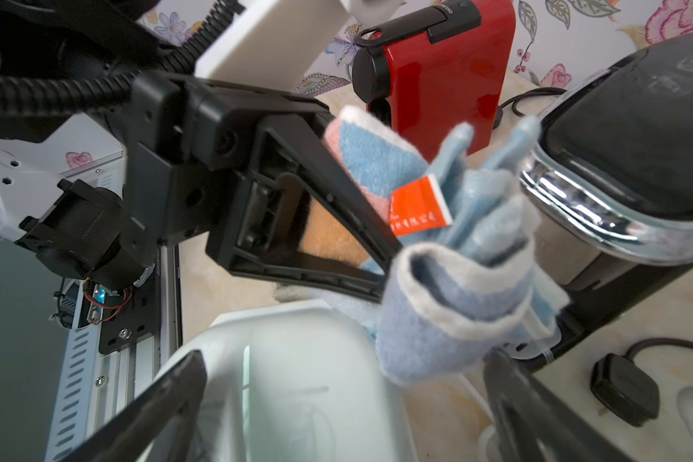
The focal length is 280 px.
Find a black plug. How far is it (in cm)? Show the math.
Location: (623, 386)
Edges: (610, 409), (642, 370)
Apparent size = sqrt((642 - 610)^2 + (409 - 370)^2) = 50 px
Actual size ≈ 4.2 cm
Distance from the camera = focal length * actual size / apparent size = 280 * 4.2 / 50 = 23.5 cm
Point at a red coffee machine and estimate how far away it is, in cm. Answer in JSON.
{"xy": [431, 60], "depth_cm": 33.2}
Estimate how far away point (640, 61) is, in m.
0.162
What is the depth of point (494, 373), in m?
0.092
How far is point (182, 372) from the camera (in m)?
0.082
